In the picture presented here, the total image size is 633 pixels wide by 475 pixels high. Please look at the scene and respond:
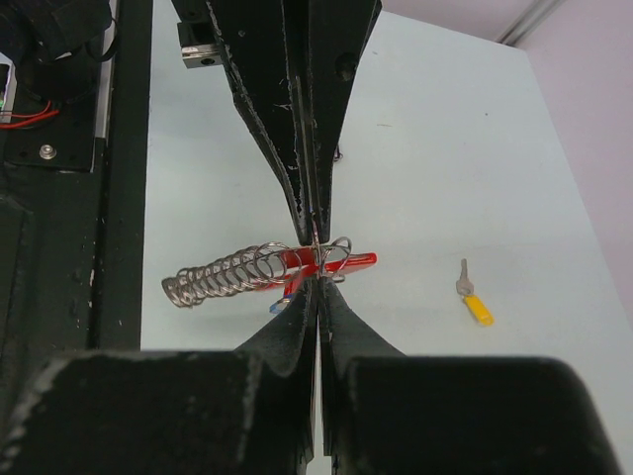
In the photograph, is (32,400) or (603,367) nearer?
(32,400)

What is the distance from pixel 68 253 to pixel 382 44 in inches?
21.05

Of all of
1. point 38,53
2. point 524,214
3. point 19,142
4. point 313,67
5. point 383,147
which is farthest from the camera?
point 524,214

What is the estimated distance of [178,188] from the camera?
1.355 feet

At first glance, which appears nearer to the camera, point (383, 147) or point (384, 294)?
point (384, 294)

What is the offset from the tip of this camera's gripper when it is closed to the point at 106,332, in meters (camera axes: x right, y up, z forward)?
(-0.192, -0.067, 0.195)

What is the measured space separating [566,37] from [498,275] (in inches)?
19.33

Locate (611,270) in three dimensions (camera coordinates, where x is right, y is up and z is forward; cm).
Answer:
(47.6, -5.1, 62.6)

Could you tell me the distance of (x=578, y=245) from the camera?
0.62 metres

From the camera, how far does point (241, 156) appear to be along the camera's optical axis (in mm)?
453

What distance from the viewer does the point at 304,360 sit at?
75 mm

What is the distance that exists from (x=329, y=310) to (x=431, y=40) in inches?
27.53

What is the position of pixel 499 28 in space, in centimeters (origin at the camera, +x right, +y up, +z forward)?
(36.2, 42.7, 77.3)

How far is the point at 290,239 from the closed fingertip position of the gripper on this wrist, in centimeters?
29.2

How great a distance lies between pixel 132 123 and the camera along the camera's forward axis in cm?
42.3

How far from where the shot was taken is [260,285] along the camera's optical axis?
0.20 metres

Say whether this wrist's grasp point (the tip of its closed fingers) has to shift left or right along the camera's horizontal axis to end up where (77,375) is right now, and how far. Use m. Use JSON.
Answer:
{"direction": "left", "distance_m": 0.020}

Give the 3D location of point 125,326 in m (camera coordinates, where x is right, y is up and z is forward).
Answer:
(-0.179, -0.079, 0.352)

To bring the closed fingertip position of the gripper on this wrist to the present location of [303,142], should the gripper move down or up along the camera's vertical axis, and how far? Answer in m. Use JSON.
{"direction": "up", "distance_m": 0.052}

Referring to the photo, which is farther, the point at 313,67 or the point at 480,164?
the point at 480,164

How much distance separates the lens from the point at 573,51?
27.01 inches

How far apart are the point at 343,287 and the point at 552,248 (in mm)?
372

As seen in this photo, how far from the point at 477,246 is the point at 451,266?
61 mm

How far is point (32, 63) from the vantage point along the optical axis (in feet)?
1.12

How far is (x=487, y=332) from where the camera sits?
1.631 ft

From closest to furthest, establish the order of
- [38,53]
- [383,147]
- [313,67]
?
[313,67], [38,53], [383,147]

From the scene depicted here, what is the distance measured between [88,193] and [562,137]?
761 millimetres
